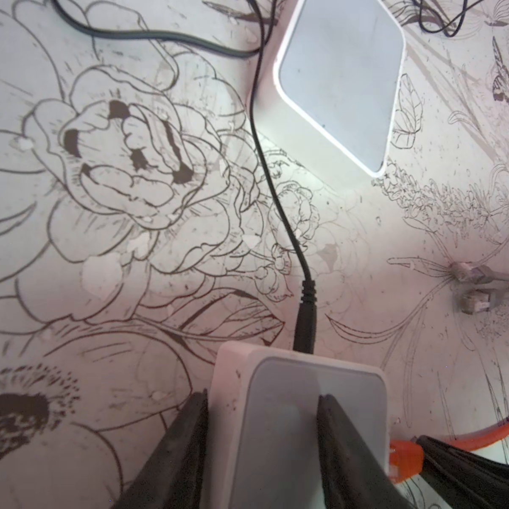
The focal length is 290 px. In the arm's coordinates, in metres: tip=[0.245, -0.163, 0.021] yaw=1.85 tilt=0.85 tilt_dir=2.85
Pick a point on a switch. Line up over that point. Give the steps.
Switch: at (302, 422)
Where the gripper would land: (259, 414)
Error right in the image ~ 0.008 m
Error up in the image ~ -0.001 m
Image right, in the arm's axes = (cos(yaw), sin(yaw)) = (cos(1.85), sin(1.85)) = (-0.276, 0.961)
Image up, in the arm's axes = (-sin(yaw), cos(yaw)) = (-0.961, -0.276)
Move = error right * image right + error up * image up = 0.008 * (-0.276, 0.961) + (-0.001) * (-0.961, -0.276) = (-0.001, 0.008) m
New position = tip + move = (0.245, -0.163) + (-0.001, 0.008) = (0.244, -0.155) m
Distance to move = sqrt((-0.001)**2 + 0.008**2) = 0.008 m
Lined up already (within 0.02 m)? 0.008 < 0.02, so yes
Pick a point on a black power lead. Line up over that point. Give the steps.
Black power lead: at (305, 326)
Where the gripper would land: (259, 414)
Error right in the image ~ 0.024 m
Error up in the image ~ 0.025 m
Image right, in the arm's axes = (cos(yaw), sin(yaw)) = (cos(1.85), sin(1.85)) = (-0.276, 0.961)
Image up, in the arm's axes = (-sin(yaw), cos(yaw)) = (-0.961, -0.276)
Move = error right * image right + error up * image up = 0.024 * (-0.276, 0.961) + 0.025 * (-0.961, -0.276) = (-0.031, 0.016) m
New position = tip + move = (0.245, -0.163) + (-0.031, 0.016) = (0.214, -0.147) m
Distance to move = sqrt((-0.031)**2 + 0.016**2) = 0.035 m
Lined up already (within 0.02 m)? 0.035 >= 0.02, so no
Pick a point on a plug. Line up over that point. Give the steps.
Plug: at (406, 457)
Where the gripper would land: (259, 414)
Error right in the image ~ 0.075 m
Error up in the image ~ -0.029 m
Image right, in the arm's axes = (cos(yaw), sin(yaw)) = (cos(1.85), sin(1.85)) = (-0.276, 0.961)
Image up, in the arm's axes = (-sin(yaw), cos(yaw)) = (-0.961, -0.276)
Move = error right * image right + error up * image up = 0.075 * (-0.276, 0.961) + (-0.029) * (-0.961, -0.276) = (0.007, 0.080) m
New position = tip + move = (0.245, -0.163) + (0.007, 0.080) = (0.252, -0.083) m
Distance to move = sqrt(0.007**2 + 0.080**2) = 0.080 m
Lined up already (within 0.02 m)? 0.080 >= 0.02, so no
